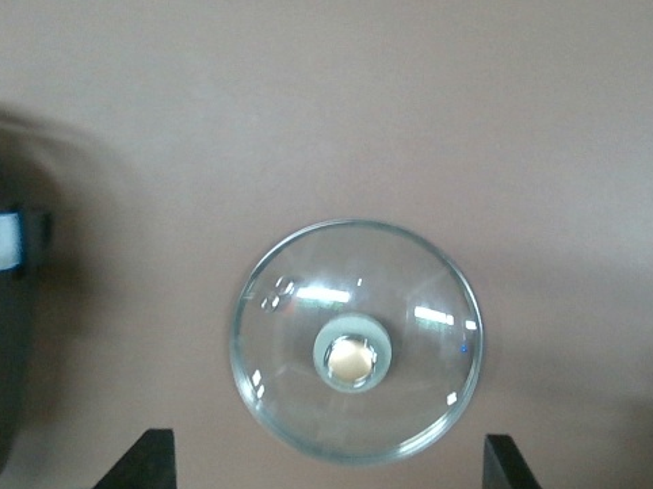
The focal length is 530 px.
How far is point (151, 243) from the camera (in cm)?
49.9
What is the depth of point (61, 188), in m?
0.49
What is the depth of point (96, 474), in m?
0.53
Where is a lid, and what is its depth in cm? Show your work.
Pixel: (356, 339)
Edge pixels: (235, 321), (479, 362)
Size in pixels = sqrt((479 - 235)^2 + (362 - 321)^2) = 247 px
Actual size ≈ 23.9 cm
Depth = focal length * actual size / size in pixels = 530 * 23.9 / 247 = 51.3 cm
